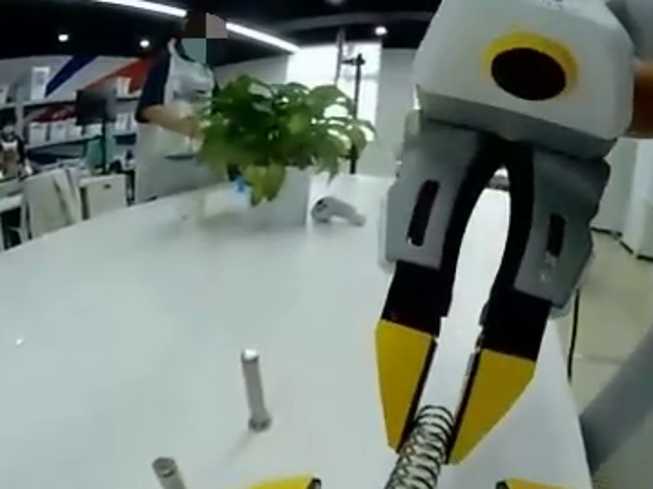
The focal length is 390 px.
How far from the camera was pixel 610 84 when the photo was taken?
0.083m

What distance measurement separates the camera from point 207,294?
47.7 centimetres

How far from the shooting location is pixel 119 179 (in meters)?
2.823

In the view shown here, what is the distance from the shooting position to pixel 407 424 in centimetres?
12.3

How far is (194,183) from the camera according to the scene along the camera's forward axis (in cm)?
144.7

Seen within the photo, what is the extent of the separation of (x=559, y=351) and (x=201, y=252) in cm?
57.1

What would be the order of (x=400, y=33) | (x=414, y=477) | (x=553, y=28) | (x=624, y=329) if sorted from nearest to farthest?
(x=553, y=28), (x=414, y=477), (x=624, y=329), (x=400, y=33)

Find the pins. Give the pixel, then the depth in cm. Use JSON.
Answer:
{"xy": [254, 391], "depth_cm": 23.6}

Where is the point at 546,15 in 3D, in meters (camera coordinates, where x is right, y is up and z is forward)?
(0.053, 0.065, 0.078)

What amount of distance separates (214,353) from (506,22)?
33.8 cm

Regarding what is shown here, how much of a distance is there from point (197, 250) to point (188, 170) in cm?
86.8

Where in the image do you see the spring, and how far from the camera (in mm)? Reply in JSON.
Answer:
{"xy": [422, 460], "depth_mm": 114}

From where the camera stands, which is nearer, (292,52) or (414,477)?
(414,477)

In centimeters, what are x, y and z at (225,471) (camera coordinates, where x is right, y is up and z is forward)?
(-7.0, -13.4, 20.4)

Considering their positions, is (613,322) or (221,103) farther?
(613,322)

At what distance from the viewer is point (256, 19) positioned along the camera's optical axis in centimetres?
443.2

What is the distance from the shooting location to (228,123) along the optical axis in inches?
28.91

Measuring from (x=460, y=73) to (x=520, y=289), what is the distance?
76 mm

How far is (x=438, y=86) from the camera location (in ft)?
0.387
